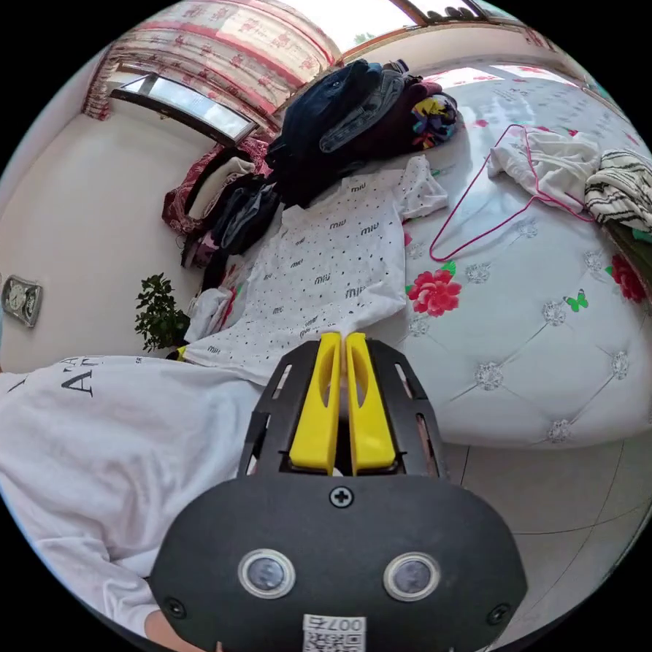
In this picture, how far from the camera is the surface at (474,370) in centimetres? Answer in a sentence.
It's about 24.6 centimeters away.

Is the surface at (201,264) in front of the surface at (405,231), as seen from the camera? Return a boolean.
false

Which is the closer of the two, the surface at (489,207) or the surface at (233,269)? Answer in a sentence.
I'd say the surface at (489,207).

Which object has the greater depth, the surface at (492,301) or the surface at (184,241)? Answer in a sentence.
The surface at (184,241) is deeper.

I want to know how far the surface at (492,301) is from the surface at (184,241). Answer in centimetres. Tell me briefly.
Looks like 231.4 centimeters.

